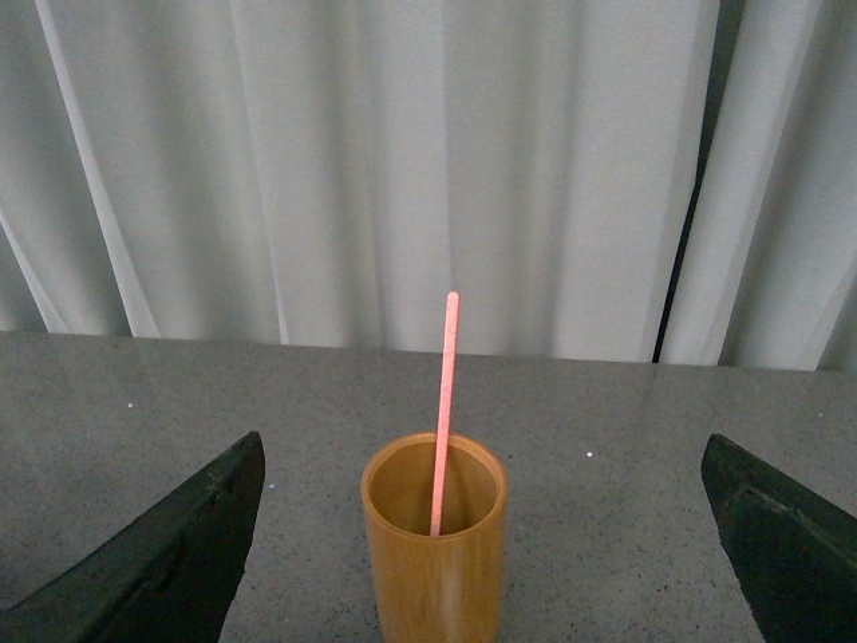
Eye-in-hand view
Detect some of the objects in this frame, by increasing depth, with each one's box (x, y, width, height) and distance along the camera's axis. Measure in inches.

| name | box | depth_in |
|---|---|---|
| orange cup | [362, 433, 146, 210] | 10.8 |
| pink straw | [430, 291, 29, 245] | 11.8 |
| white curtain | [0, 0, 857, 368] | 21.7 |

